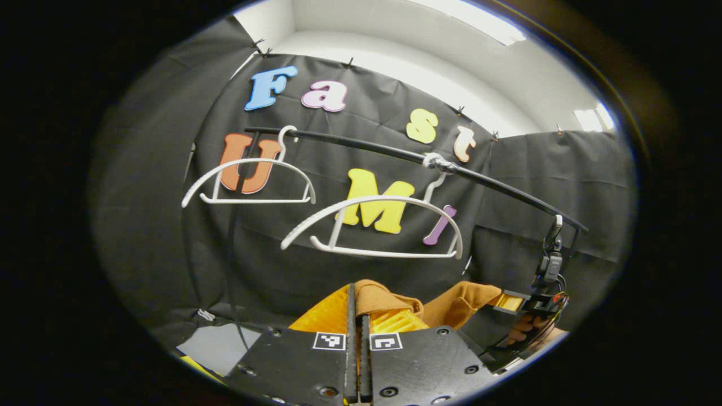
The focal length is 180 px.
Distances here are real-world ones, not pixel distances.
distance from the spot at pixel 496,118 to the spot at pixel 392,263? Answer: Best guess: 1.534 m.
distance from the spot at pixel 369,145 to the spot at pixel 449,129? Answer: Best guess: 0.894 m.
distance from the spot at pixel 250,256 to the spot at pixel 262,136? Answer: Best guess: 0.628 m.
